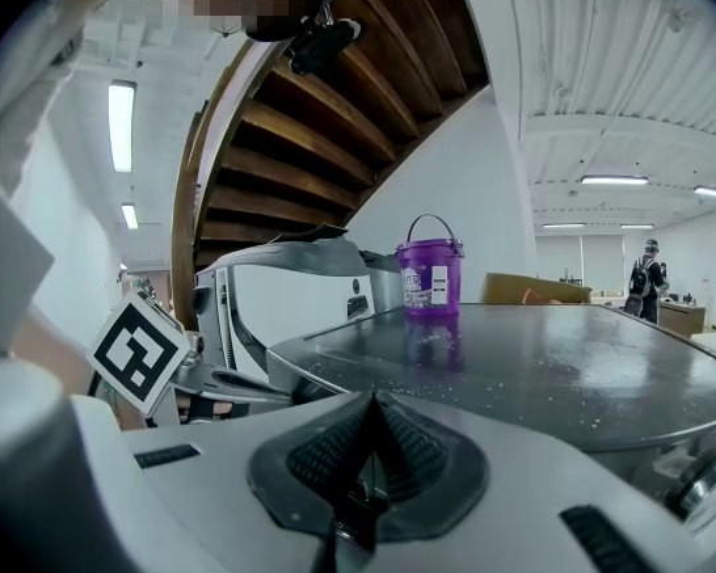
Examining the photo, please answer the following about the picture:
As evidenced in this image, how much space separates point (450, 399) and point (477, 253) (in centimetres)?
149.8

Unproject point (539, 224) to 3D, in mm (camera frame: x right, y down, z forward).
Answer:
(4930, -1783, 4042)

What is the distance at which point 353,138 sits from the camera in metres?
1.234

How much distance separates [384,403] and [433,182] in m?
1.718

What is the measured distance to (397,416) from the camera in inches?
3.10

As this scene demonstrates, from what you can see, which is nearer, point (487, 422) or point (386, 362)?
point (487, 422)

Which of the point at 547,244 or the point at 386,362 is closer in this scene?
the point at 386,362

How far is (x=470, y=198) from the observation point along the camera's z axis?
1299mm

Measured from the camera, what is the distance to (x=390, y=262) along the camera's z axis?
1.227m

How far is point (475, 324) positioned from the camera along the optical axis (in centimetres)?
30.2

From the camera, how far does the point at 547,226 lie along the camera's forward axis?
3.927m

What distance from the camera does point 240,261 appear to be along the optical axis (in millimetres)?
552

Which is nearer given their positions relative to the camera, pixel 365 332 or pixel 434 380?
pixel 434 380

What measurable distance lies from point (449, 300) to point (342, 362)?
31.6cm

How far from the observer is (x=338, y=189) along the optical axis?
1646 mm

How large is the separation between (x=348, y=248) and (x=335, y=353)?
1.716ft

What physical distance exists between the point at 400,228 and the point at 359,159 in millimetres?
679

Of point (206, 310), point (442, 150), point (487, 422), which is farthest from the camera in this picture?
point (442, 150)

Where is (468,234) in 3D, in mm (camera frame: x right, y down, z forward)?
(831, -408, 1340)

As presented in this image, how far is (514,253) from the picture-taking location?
117.4 cm

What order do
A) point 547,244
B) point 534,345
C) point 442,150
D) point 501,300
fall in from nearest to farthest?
point 534,345, point 501,300, point 442,150, point 547,244

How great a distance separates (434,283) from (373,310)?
1.373 ft

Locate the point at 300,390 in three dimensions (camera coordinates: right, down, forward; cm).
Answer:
(-5.9, 10.2, 18.1)
